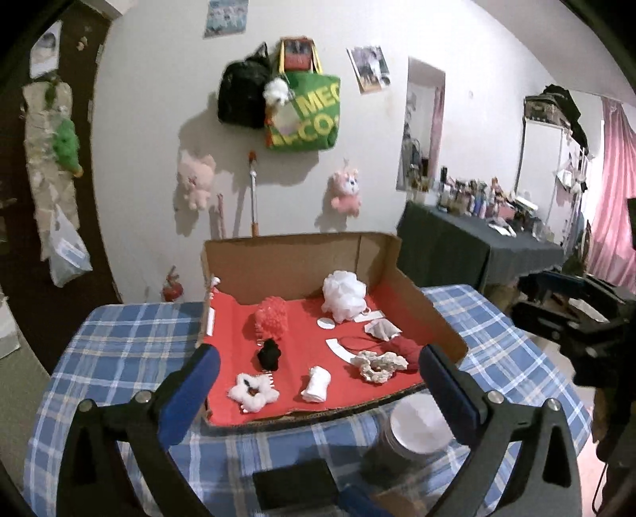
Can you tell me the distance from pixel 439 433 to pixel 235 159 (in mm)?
1241

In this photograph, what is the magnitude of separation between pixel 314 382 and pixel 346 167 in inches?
46.10

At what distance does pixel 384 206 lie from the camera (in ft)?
4.52

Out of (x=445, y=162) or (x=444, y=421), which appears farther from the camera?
(x=445, y=162)

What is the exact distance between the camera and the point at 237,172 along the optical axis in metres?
1.08

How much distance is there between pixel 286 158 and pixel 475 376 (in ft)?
3.83

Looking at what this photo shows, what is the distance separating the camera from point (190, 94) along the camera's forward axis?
2.643ft

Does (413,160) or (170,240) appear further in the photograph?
(413,160)

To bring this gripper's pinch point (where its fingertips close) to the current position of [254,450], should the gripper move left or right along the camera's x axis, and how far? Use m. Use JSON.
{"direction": "left", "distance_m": 0.072}

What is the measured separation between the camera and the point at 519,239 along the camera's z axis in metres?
1.03

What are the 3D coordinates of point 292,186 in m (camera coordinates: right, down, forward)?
(-0.132, -0.461, 1.191)

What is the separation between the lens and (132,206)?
98.8cm

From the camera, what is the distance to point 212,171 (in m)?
0.99

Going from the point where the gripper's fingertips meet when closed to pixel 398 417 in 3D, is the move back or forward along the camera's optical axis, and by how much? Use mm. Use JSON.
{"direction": "forward", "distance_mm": 27}

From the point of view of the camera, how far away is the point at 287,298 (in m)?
0.48

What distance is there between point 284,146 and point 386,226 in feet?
2.66

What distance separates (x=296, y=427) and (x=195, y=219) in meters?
1.18

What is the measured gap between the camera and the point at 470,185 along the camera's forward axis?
132.9 centimetres

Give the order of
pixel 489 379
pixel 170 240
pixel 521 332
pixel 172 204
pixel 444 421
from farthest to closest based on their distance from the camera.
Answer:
pixel 170 240
pixel 172 204
pixel 521 332
pixel 489 379
pixel 444 421

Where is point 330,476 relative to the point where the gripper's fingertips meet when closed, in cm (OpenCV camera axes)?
(1.1, 13.9, 2.8)

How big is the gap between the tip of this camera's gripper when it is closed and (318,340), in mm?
269

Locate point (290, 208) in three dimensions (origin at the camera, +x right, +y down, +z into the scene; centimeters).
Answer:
(-14.9, -35.7, 125.0)

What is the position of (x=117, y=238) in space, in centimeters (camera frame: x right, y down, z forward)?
(-115.5, -21.9, 103.7)

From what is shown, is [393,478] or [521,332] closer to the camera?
[393,478]

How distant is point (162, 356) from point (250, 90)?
0.96 m

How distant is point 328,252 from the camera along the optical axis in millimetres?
452

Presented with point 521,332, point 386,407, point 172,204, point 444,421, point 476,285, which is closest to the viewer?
point 444,421
